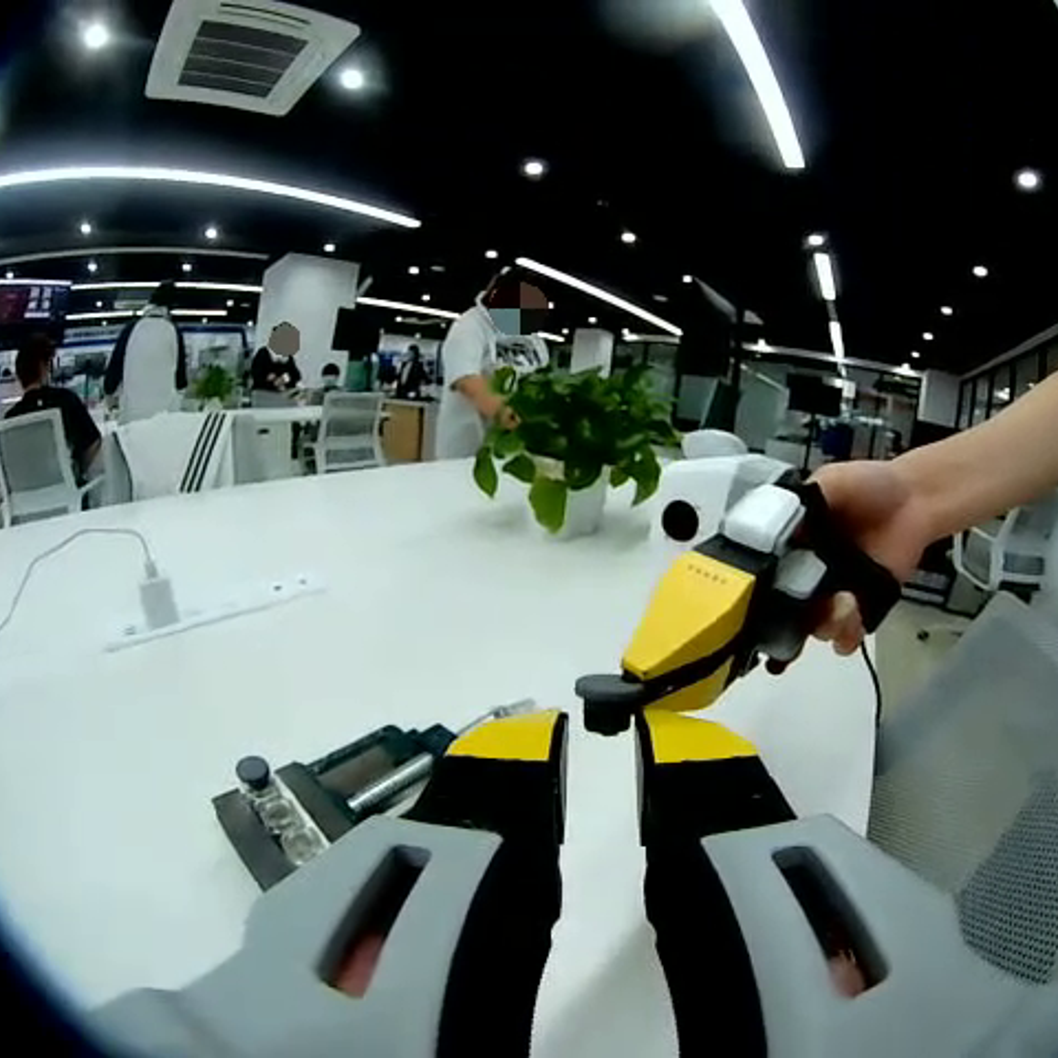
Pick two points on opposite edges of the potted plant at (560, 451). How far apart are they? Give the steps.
Physical size ≈ 28.3 cm
Opposite edges: (479, 451), (655, 451)
Apparent size = 655 - 479 = 176 px
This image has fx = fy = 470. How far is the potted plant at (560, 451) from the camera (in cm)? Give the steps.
Depth = focal length × physical size / apparent size = 470 × 28.3 / 176 = 75.6 cm
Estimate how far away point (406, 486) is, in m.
1.006
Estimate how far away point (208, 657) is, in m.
0.298
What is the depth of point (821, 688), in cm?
39.1
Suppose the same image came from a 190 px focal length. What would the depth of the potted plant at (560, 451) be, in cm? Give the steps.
Depth = focal length × physical size / apparent size = 190 × 28.3 / 176 = 30.6 cm
